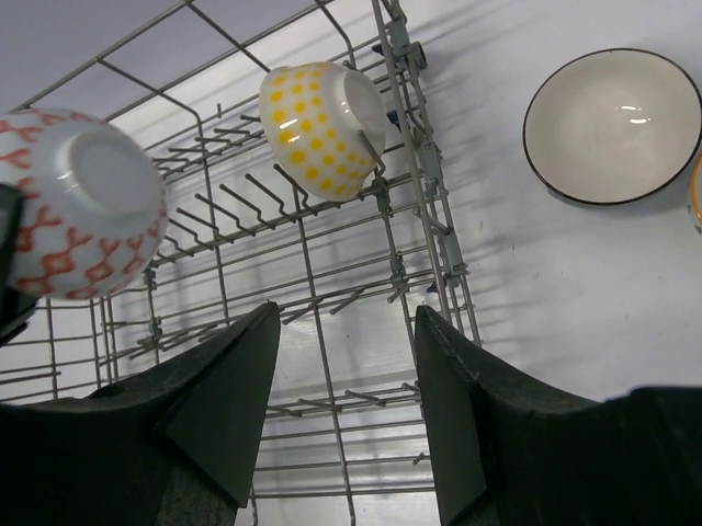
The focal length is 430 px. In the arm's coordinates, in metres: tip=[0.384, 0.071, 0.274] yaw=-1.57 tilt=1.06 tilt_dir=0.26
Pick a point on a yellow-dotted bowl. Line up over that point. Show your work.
Yellow-dotted bowl: at (317, 126)
Spot straight below the gripper: (480, 316)
Error right in the image ≈ -0.085 m
Error up in the image ≈ 0.135 m
Image right, in the arm's axes = (cos(yaw), sin(yaw)) = (cos(-1.57), sin(-1.57)) = (0.001, -1.000)
Image up, in the arm's axes = (-sin(yaw), cos(yaw)) = (1.000, 0.001)
Move = error right × image right + error up × image up = -0.085 × (0.001, -1.000) + 0.135 × (1.000, 0.001) = (0.135, 0.085) m
New position = tip + move = (0.384, 0.071) + (0.135, 0.085) = (0.519, 0.156) m
Distance to move = √(0.135² + 0.085²) = 0.160 m
Already lined up (within 0.02 m)? 0.160 ≥ 0.02, so no
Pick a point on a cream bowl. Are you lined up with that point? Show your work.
Cream bowl: at (612, 126)
Spot straight below the gripper: (480, 316)
Error right in the image ≈ 0.112 m
Error up in the image ≈ 0.149 m
Image right, in the arm's axes = (cos(yaw), sin(yaw)) = (cos(-1.57), sin(-1.57)) = (0.001, -1.000)
Image up, in the arm's axes = (-sin(yaw), cos(yaw)) = (1.000, 0.001)
Move = error right × image right + error up × image up = 0.112 × (0.001, -1.000) + 0.149 × (1.000, 0.001) = (0.149, -0.112) m
New position = tip + move = (0.384, 0.071) + (0.149, -0.112) = (0.533, -0.041) m
Distance to move = √(0.149² + (-0.112)²) = 0.186 m
Lined up (within 0.02 m)? 0.186 ≥ 0.02, so no
